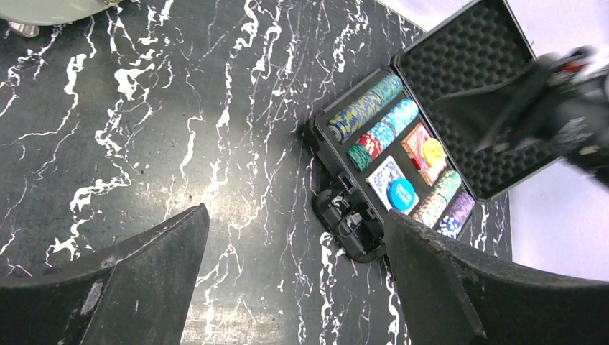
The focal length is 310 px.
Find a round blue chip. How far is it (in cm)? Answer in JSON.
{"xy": [401, 194], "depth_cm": 46.9}
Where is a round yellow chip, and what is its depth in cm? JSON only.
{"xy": [433, 151], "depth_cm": 52.3}
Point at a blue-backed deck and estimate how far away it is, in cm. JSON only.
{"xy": [380, 175], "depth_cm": 47.8}
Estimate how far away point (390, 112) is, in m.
0.513
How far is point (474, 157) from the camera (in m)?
0.593
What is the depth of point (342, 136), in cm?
45.0
